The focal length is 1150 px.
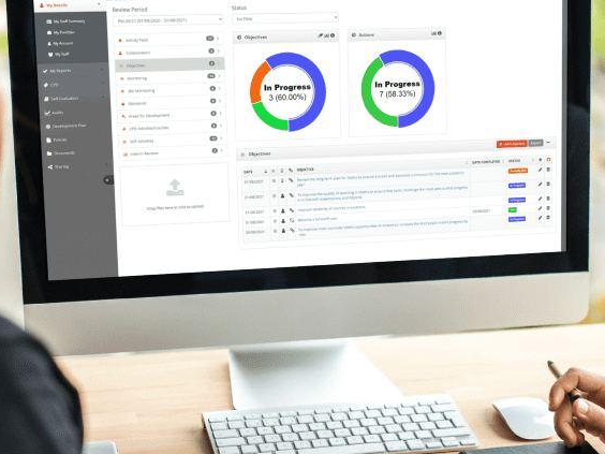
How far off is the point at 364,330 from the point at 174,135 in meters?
0.33

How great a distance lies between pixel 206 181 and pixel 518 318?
427 millimetres

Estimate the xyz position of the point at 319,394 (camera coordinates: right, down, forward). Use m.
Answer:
(0.02, 0.20, 1.39)

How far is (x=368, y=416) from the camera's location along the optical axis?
51.7 inches

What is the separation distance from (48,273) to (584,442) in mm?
619

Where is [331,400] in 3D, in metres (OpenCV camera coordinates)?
(0.04, 0.21, 1.37)

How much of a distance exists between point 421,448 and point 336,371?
9.0 inches

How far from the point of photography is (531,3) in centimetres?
135

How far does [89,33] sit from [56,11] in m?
0.04

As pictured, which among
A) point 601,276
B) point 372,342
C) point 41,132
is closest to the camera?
point 41,132

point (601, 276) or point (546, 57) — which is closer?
point (546, 57)

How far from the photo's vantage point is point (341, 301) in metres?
1.38

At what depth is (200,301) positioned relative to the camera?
4.41 ft

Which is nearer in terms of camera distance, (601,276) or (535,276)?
(535,276)

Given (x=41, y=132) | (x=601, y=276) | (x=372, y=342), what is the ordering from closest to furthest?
(x=41, y=132) → (x=372, y=342) → (x=601, y=276)

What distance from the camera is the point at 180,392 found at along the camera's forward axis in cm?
144

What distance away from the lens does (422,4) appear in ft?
4.36

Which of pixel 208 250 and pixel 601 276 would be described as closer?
pixel 208 250

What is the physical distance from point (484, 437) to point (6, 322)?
670 millimetres

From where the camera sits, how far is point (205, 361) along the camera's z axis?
155cm

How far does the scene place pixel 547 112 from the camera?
1.38 meters

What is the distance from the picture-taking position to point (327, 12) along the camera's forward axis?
1313mm

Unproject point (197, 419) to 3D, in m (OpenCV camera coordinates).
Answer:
(-0.12, 0.23, 1.36)
